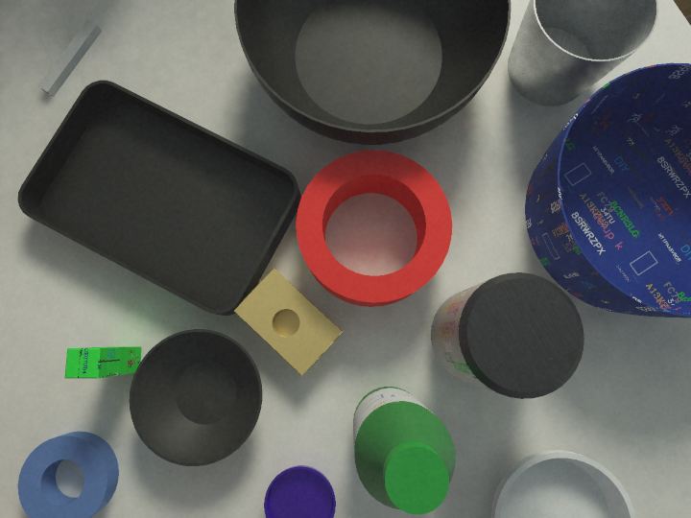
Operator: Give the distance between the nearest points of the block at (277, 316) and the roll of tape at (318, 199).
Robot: 0.6 inches
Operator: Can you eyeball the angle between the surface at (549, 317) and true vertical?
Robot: 90°
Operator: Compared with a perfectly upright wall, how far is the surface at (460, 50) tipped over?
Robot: 46°
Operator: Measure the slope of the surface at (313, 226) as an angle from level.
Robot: 0°
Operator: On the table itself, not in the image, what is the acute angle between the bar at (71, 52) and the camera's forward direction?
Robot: 33°
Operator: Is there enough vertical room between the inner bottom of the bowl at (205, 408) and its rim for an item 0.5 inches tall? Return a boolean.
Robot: true
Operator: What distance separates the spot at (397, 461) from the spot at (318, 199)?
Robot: 7.9 inches
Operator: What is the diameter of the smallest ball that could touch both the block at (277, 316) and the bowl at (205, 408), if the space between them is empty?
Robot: 0.6 inches
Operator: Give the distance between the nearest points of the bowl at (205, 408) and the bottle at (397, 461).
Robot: 2.7 inches
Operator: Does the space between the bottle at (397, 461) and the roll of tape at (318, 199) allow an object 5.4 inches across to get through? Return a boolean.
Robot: false
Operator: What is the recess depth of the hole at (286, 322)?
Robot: 0.6 inches
